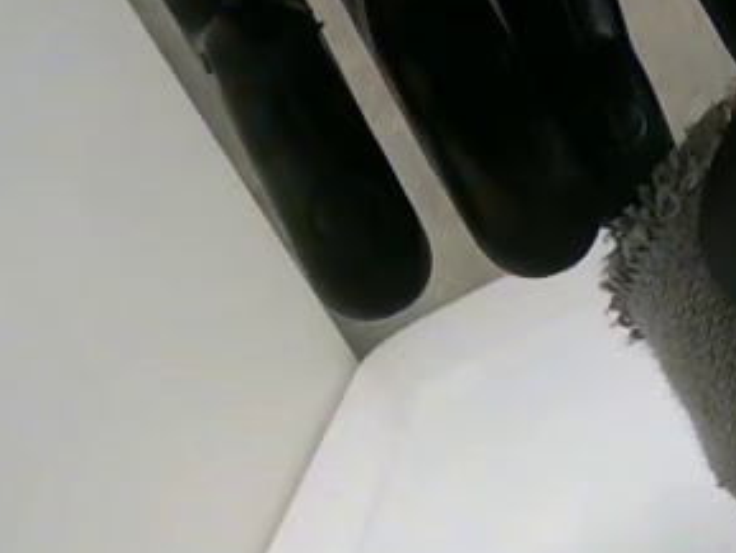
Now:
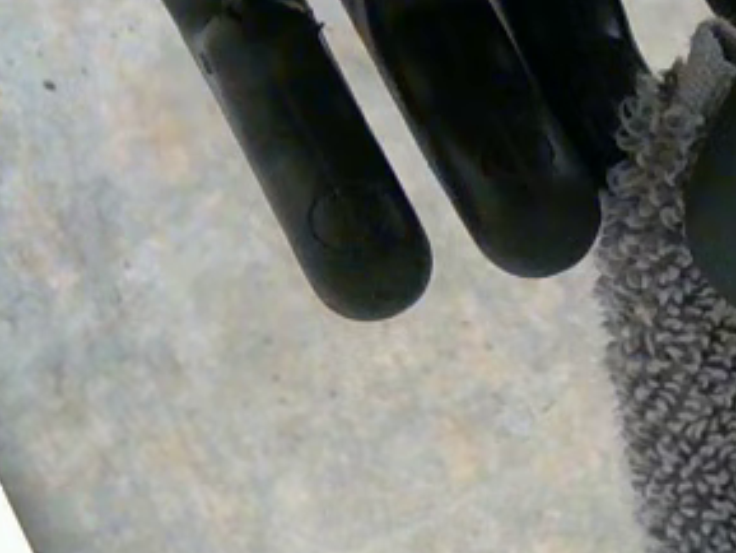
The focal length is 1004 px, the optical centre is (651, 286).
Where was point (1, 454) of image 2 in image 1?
[143, 9]
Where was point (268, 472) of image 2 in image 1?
hidden
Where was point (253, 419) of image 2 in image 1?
out of view
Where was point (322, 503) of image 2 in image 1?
hidden
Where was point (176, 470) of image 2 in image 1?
hidden
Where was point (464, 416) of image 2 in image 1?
out of view
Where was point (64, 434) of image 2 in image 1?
out of view
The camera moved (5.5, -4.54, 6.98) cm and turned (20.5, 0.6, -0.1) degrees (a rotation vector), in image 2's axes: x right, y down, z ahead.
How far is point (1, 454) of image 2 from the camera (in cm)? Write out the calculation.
In image 1: (143, 9)
Lens distortion: too large to triangulate
Depth: about 60.3 cm
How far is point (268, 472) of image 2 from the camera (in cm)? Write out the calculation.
In image 1: hidden, so can't triangulate
Depth: about 61.9 cm
